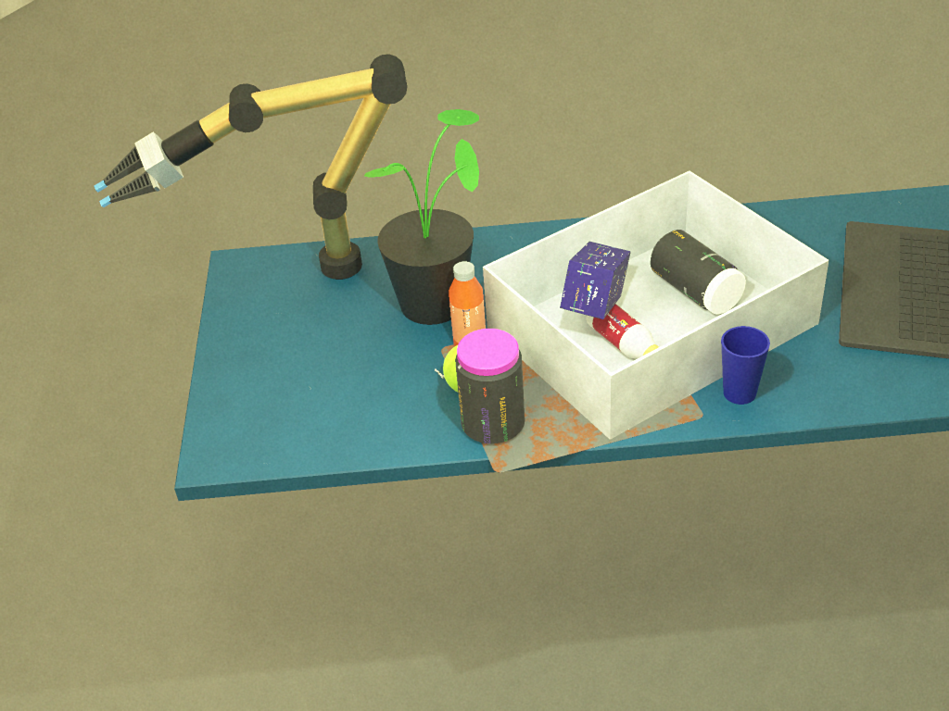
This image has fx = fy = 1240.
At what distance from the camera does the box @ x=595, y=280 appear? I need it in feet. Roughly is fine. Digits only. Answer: 6
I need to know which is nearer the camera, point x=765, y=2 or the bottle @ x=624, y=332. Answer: bottle @ x=624, y=332
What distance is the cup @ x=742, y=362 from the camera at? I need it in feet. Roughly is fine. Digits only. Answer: 6
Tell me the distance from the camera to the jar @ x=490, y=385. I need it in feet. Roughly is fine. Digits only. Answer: 5
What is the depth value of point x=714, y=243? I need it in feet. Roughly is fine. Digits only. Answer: 7
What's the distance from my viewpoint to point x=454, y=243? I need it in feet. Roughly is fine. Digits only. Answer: 6
